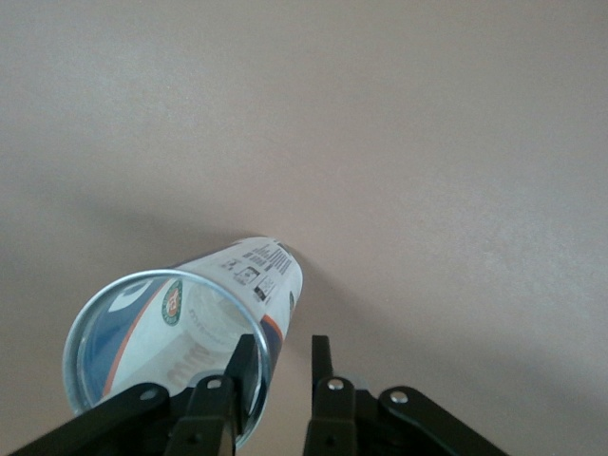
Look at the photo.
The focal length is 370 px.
**Checking: how far is the point at column 109, row 115 from my camera right now (inches)?**
13.3 inches.

**How much greater is the camera distance to the point at column 556, row 411 than to the point at column 250, row 371 (inches)?**
7.2 inches.

**The point at column 441, row 30: more than 20 inches from the lens or not?**
No.

**So how far away from us is the point at column 39, row 216 in this picture (inches)?**
13.6 inches.

**Is the point at column 199, row 28 nearer than 9 inches to the camera or not?**
No.

